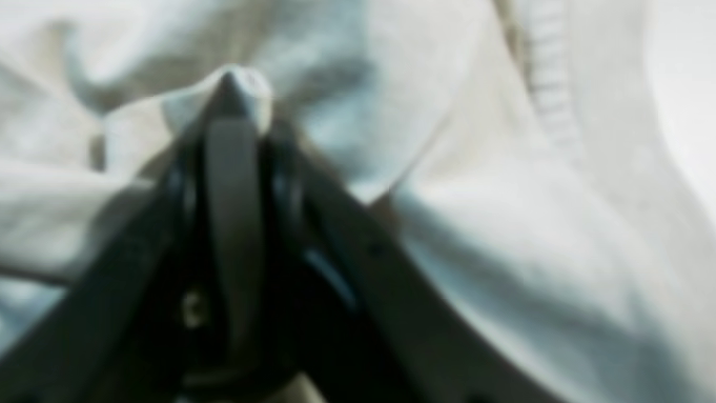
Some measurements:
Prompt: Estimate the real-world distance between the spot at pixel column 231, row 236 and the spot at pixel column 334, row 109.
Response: 1.6 inches

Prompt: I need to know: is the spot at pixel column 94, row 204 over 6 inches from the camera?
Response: No

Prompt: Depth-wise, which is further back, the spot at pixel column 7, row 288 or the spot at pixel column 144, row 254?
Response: The spot at pixel column 7, row 288

